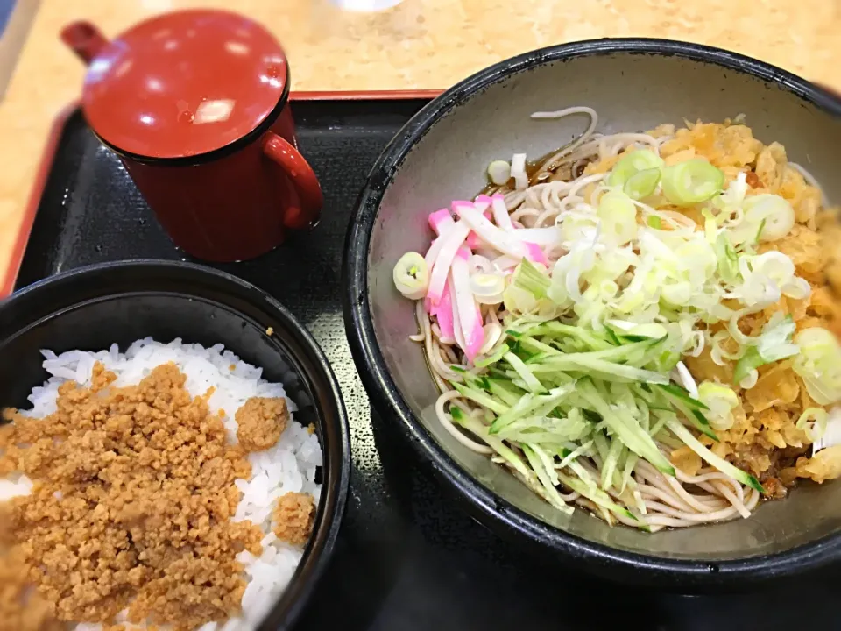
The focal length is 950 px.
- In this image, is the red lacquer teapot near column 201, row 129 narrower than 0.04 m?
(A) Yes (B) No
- (B) No
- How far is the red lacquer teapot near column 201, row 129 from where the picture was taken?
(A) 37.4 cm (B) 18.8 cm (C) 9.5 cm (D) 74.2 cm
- (A) 37.4 cm
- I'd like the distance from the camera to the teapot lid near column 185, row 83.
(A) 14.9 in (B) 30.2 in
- (A) 14.9 in
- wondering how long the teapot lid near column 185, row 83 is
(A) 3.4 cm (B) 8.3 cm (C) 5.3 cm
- (B) 8.3 cm
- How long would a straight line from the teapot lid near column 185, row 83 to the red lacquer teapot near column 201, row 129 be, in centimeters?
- 2.1 cm
